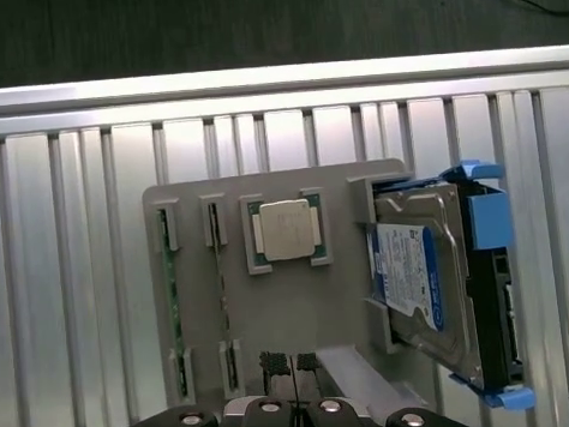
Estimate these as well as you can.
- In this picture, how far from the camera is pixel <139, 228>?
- 35.9 cm.
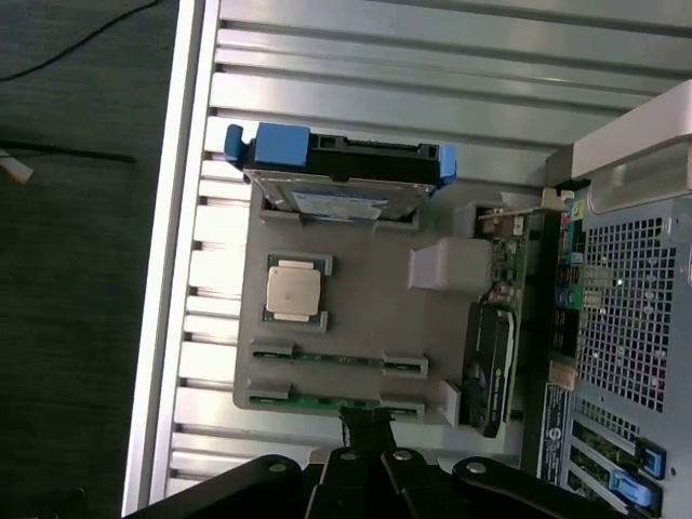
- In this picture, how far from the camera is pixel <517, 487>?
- 9.3 cm.
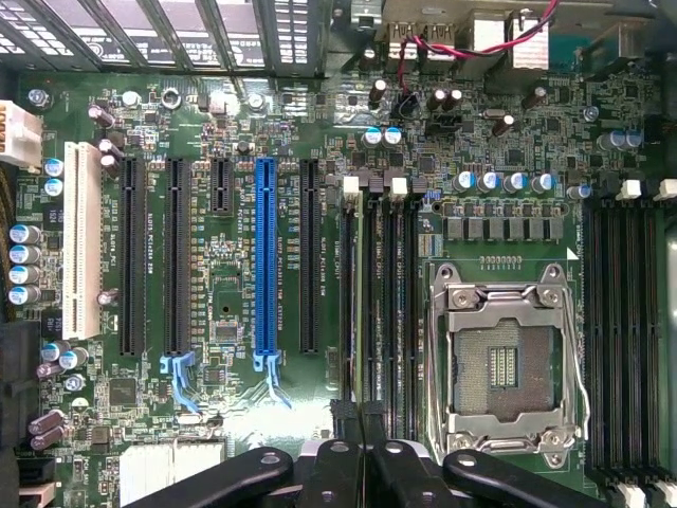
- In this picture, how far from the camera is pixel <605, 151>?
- 21.6 cm.
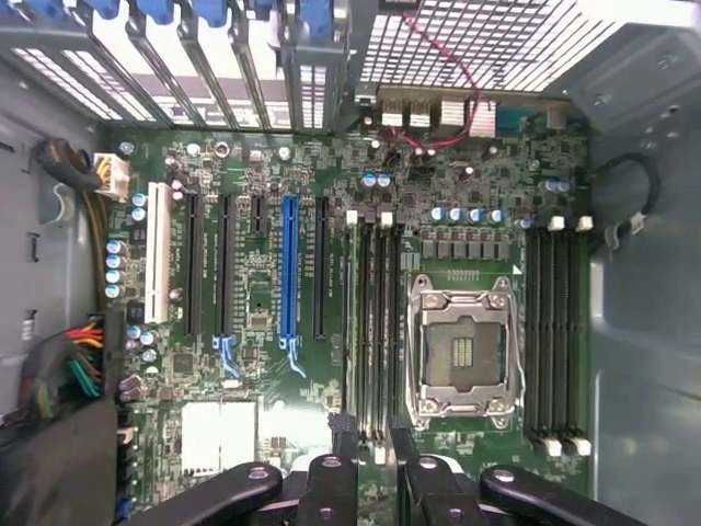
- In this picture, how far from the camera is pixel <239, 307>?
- 28.0 cm.
